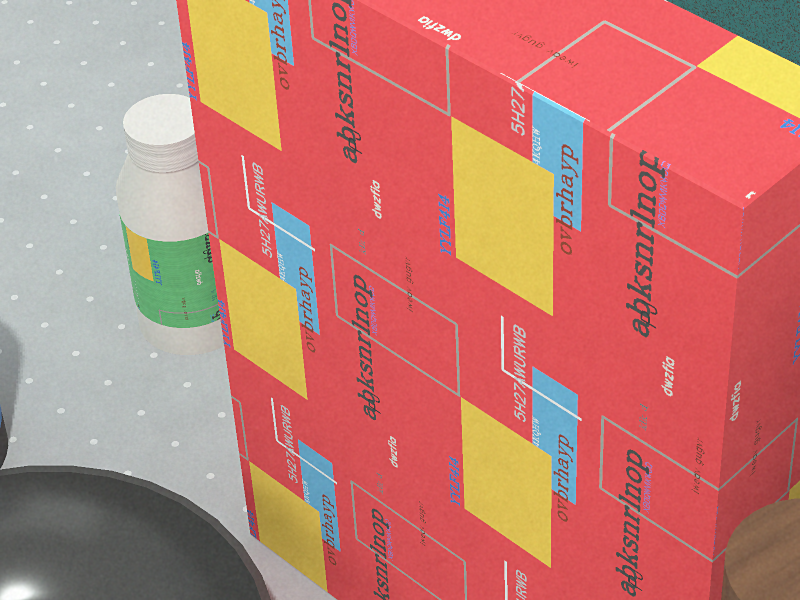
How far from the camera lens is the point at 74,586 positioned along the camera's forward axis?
75.5 cm

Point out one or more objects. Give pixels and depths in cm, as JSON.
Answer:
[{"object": "bottle", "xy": [168, 228], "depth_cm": 80.7}]

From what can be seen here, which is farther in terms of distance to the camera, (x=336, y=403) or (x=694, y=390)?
(x=336, y=403)

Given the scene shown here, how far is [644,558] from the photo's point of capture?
601 mm

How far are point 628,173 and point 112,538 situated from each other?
306 mm

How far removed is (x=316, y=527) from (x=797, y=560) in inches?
15.24

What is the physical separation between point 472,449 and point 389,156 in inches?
3.95

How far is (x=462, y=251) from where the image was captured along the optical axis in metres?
0.584

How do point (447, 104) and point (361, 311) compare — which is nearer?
point (447, 104)

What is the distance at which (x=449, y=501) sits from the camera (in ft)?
2.176

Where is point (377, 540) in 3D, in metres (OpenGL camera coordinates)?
(-0.007, -0.079, -0.712)

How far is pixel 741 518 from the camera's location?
1.897 feet

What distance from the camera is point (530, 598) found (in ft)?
2.163

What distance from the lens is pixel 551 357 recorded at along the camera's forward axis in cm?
58.0

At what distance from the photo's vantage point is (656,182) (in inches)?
20.03

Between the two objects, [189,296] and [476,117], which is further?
[189,296]

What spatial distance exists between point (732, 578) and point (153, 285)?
491 mm

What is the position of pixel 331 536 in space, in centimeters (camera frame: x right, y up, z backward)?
(-2.3, -8.0, -73.6)
